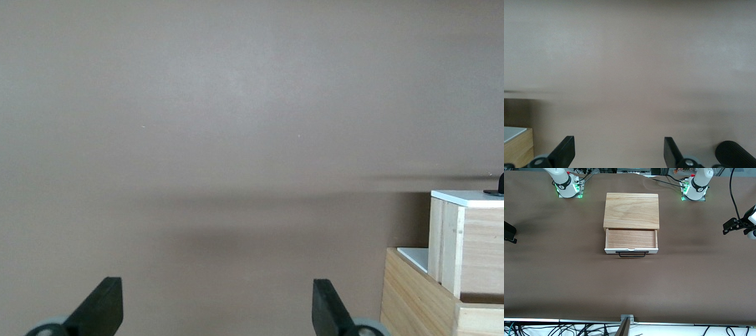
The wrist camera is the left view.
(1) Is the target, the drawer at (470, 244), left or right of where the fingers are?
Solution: Right
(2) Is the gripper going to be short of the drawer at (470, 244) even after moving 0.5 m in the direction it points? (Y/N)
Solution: N
